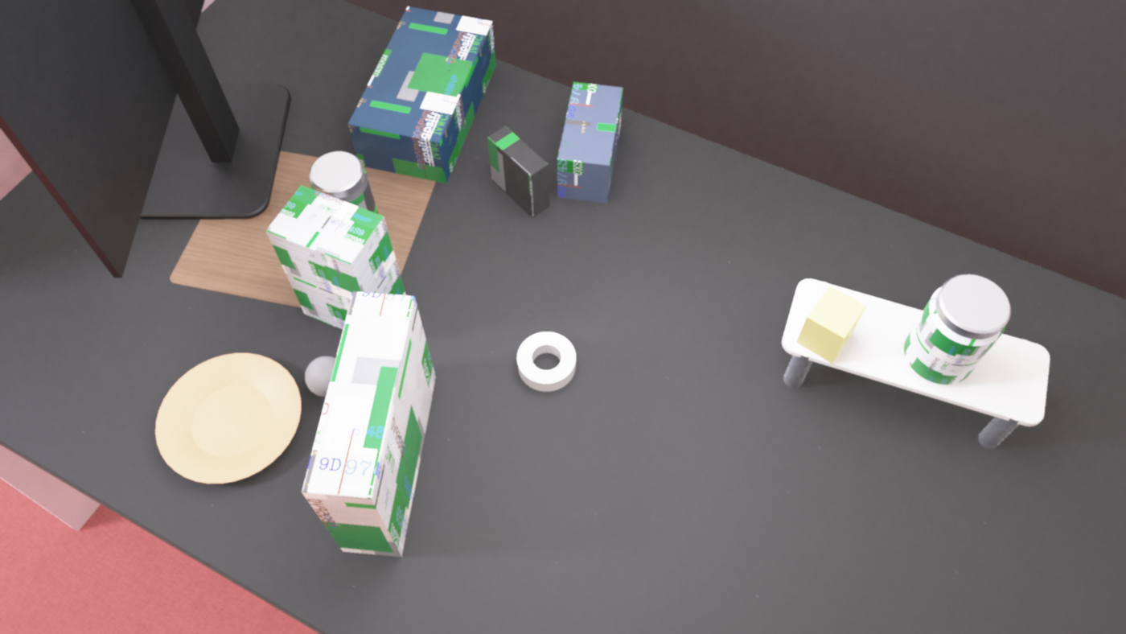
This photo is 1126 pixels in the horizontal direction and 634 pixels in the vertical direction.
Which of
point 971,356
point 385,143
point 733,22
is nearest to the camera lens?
point 971,356

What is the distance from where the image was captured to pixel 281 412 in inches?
37.98

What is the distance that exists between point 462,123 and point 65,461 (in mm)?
585

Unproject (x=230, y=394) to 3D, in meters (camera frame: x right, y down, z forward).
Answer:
(-0.356, 0.083, 0.983)

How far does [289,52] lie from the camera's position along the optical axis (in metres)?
1.257

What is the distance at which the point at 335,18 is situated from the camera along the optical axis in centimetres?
129.2

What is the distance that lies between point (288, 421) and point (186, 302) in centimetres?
21.2

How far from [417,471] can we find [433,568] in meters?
0.101

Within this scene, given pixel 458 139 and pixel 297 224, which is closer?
pixel 297 224

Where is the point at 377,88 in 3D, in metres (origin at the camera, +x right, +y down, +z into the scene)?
(-0.225, -0.278, 1.116)

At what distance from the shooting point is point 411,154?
110.4cm

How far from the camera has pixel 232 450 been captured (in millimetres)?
949

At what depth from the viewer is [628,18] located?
1.309 metres

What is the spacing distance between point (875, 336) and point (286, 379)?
61.7 centimetres

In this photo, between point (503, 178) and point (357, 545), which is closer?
point (357, 545)

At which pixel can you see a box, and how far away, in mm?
(372, 426), 788 mm

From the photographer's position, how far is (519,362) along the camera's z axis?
3.229ft

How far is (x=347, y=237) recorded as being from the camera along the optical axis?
0.898m
